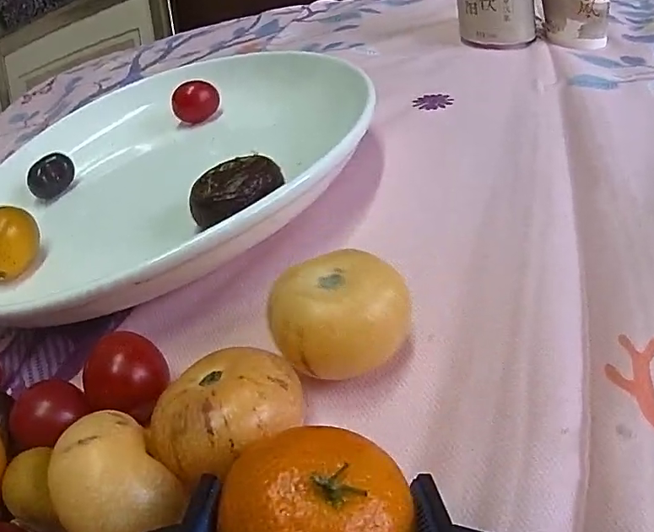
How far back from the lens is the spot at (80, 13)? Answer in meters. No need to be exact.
Around 1.15 m.
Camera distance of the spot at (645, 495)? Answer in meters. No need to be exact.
The spot at (645, 495) sits about 0.10 m away.
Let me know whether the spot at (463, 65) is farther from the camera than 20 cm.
Yes
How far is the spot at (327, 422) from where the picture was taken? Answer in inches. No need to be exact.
It's roughly 6 in from the lens.
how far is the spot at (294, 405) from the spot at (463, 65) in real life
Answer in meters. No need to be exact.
I get 0.32 m.
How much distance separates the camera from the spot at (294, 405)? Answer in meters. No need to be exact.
About 0.13 m.
